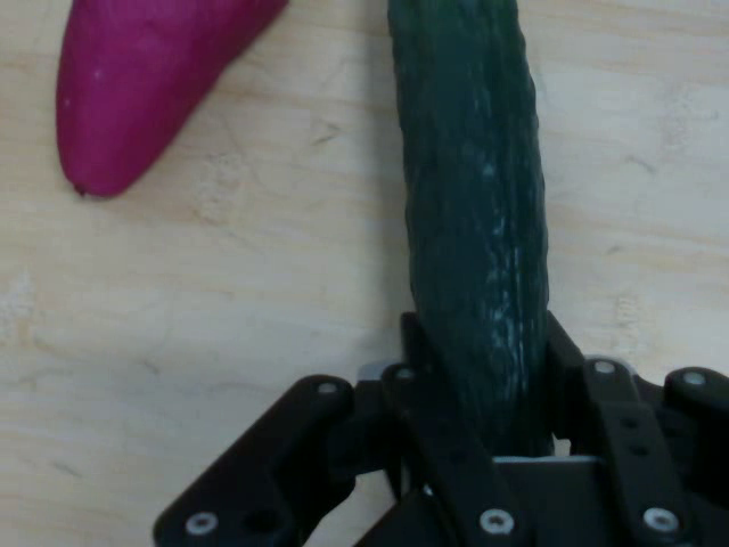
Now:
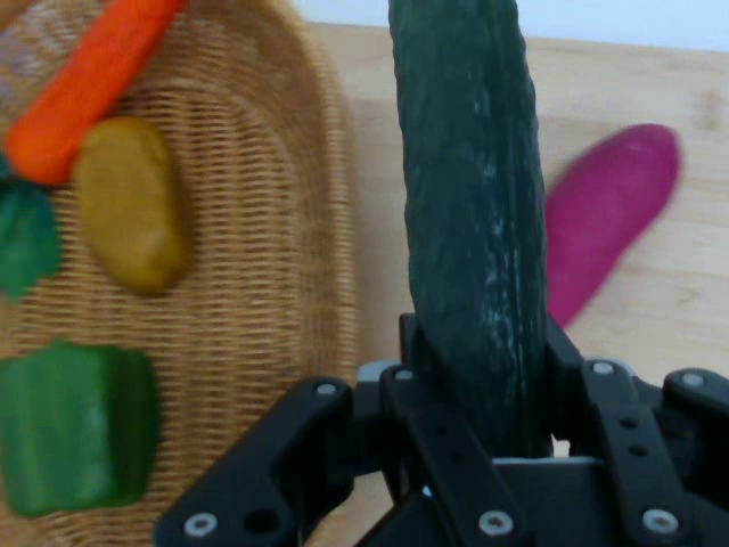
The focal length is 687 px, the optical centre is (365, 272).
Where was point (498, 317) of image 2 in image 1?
moved
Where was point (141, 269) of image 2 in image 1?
out of view
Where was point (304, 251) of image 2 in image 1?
out of view
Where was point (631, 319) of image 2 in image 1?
[250, 129]
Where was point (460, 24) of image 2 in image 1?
moved
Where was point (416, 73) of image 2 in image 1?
moved
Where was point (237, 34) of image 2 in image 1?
out of view
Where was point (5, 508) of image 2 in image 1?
out of view
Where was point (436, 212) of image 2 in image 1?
moved
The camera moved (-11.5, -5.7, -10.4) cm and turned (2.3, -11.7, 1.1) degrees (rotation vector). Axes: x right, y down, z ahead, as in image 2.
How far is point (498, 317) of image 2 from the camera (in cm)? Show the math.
In image 1: it moved, so can't triangulate
Estimated depth ≈ 15.2 cm
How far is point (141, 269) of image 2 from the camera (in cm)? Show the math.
In image 1: out of view, so can't triangulate
Estimated depth ≈ 34.8 cm
